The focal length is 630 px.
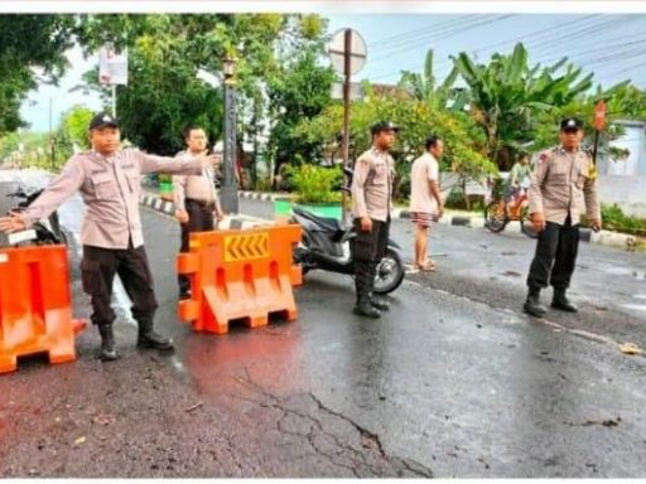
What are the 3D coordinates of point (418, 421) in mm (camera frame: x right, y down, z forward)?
(509, 960, 3360)

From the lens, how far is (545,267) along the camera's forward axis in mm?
5792

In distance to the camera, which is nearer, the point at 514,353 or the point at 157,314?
the point at 514,353

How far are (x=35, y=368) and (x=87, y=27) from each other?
6894mm

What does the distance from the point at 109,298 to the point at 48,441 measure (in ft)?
4.85

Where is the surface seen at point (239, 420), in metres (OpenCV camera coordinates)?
(-0.45, 0.95, 3.36)

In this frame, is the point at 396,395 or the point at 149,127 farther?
the point at 149,127

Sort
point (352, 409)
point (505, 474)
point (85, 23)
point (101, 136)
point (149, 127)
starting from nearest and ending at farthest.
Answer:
1. point (505, 474)
2. point (352, 409)
3. point (101, 136)
4. point (85, 23)
5. point (149, 127)

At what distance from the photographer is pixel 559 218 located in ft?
18.9

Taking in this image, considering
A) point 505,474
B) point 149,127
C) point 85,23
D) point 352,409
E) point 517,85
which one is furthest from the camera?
point 149,127

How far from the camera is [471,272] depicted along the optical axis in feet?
25.9

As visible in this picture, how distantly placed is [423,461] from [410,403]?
0.72 metres

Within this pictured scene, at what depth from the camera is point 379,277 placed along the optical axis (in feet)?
21.4

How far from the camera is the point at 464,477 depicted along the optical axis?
2781mm

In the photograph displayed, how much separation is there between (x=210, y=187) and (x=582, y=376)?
378 centimetres

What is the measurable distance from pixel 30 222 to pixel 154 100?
753 inches

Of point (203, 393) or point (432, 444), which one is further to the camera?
point (203, 393)

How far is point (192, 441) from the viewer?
3096 mm

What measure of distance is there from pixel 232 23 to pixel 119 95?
204 inches

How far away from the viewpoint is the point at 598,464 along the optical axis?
289 cm

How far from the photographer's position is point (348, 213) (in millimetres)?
8553

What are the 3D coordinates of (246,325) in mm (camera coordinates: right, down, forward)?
(-635, 698, 5242)

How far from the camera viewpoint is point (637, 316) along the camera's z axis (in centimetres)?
582
